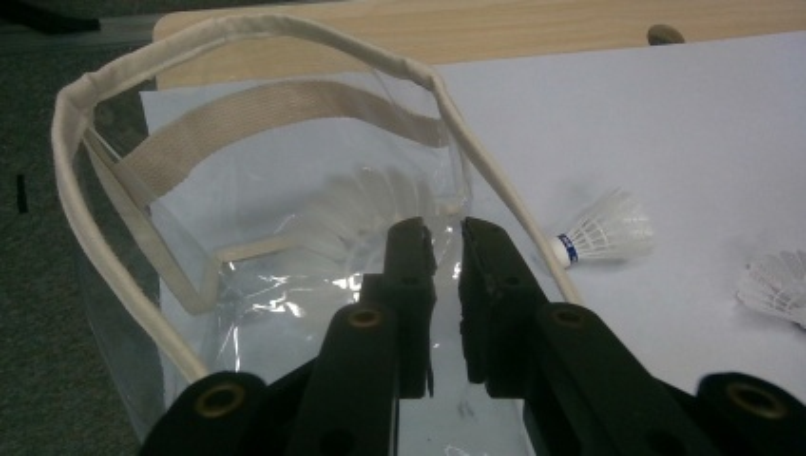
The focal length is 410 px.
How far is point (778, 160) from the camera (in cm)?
42.2
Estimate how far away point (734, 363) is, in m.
0.35
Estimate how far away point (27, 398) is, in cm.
89.6
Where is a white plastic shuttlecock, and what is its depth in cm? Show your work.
Position in the image: (770, 293)
Endpoints: (770, 255), (770, 314)
Apparent size = 314 − 255 = 59 px
Real size ≈ 5.3 cm
Distance from the camera = focal length × real size ÷ apparent size = 410 × 5.3 ÷ 59 = 36.8 cm
